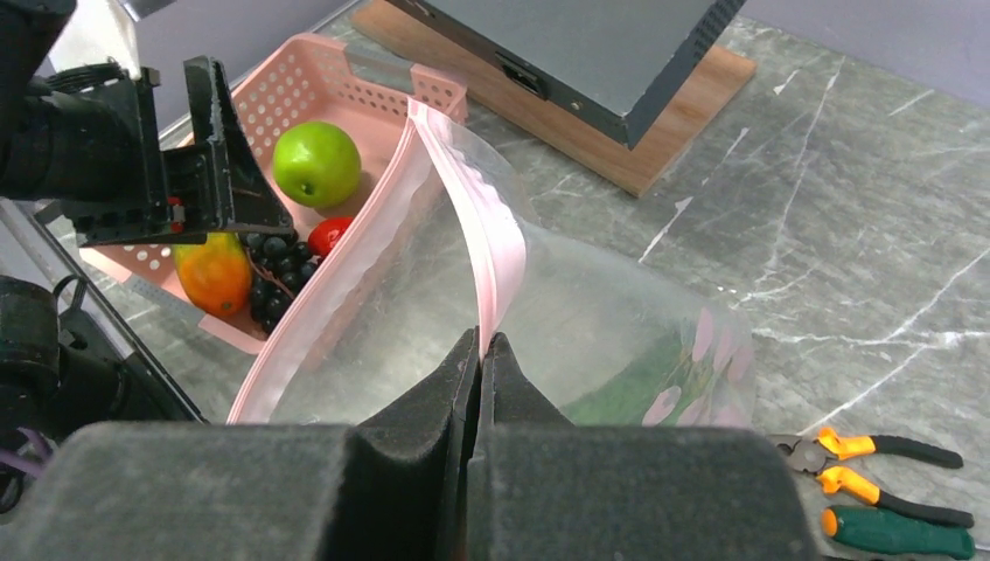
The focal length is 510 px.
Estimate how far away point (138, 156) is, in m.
0.28
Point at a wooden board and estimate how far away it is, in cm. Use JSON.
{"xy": [631, 168], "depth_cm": 48.8}
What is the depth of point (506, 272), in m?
0.12
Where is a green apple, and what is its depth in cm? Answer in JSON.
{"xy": [314, 158], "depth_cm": 44.0}
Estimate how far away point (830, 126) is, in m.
0.51
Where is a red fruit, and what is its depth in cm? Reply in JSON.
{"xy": [318, 240], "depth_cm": 43.1}
